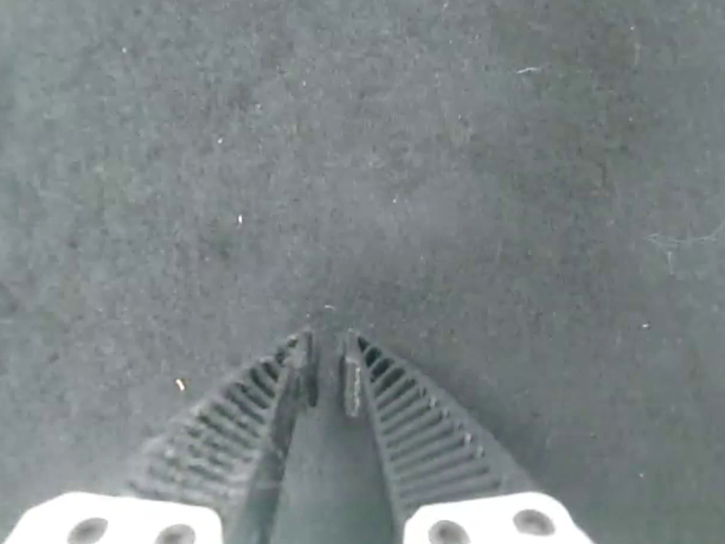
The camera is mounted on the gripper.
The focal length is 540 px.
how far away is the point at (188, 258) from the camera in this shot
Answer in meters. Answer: Depth: 0.135 meters.
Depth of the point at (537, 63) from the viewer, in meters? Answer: 0.139 meters, roughly.
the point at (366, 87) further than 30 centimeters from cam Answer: No.
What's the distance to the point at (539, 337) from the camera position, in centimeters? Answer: It's about 13.5 centimeters away.
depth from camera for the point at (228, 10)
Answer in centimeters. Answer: Around 13.9 centimeters.
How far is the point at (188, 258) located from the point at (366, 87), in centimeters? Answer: Around 6.3 centimeters.
